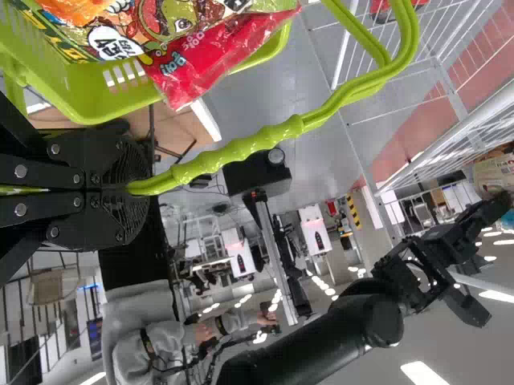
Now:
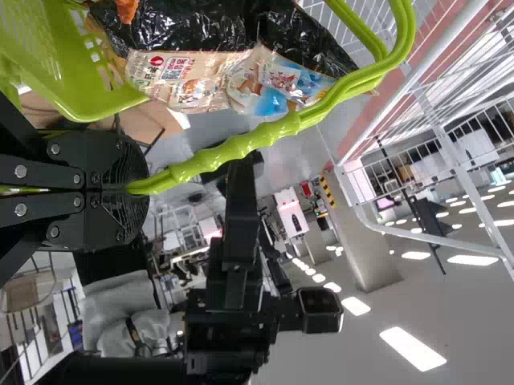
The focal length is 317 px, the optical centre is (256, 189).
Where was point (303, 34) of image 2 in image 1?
moved
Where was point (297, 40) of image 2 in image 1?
moved
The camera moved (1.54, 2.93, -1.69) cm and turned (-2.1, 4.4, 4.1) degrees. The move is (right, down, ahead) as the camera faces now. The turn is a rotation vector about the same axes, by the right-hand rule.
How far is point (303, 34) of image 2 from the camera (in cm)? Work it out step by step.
In image 1: it moved, so can't triangulate
Depth by eye ~ 25.0 cm
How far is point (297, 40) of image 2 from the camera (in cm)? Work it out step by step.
In image 1: it moved, so can't triangulate
Depth by eye ~ 25.2 cm
